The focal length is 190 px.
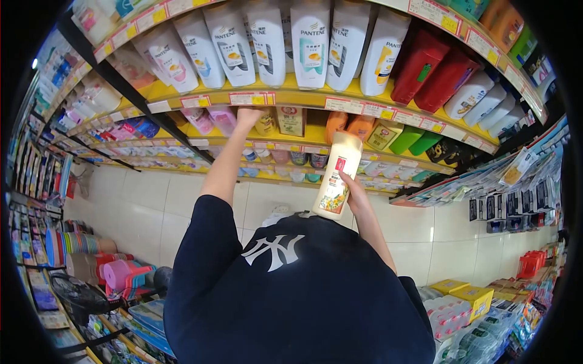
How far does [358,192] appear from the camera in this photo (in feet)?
1.341

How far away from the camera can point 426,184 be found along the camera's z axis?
819 millimetres

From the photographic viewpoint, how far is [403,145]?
1.837 ft

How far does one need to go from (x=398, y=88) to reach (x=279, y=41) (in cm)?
26.7

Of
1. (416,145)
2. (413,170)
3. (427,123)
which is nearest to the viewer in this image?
(427,123)

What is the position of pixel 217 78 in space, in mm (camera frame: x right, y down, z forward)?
(-165, -249, 353)

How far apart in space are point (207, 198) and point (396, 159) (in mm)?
639

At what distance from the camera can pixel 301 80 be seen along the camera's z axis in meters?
0.334

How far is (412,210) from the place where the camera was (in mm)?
1314

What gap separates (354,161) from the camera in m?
0.428

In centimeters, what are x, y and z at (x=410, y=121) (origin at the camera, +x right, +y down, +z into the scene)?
(29.4, -15.9, 36.3)

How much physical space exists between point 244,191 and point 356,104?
1.176 m

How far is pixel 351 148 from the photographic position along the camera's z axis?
427 mm

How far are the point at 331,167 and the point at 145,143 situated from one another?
89.1 cm

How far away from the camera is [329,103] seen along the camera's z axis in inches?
14.93

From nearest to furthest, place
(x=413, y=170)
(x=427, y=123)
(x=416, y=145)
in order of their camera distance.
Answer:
(x=427, y=123)
(x=416, y=145)
(x=413, y=170)

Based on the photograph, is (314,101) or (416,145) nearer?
(314,101)

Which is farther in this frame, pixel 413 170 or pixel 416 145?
pixel 413 170

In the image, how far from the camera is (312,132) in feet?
2.113

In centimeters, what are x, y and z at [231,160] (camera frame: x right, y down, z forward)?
(-12.0, -5.5, 37.5)

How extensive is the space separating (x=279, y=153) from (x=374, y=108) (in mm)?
513

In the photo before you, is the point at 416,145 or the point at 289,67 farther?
the point at 416,145

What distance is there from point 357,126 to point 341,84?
0.176 meters
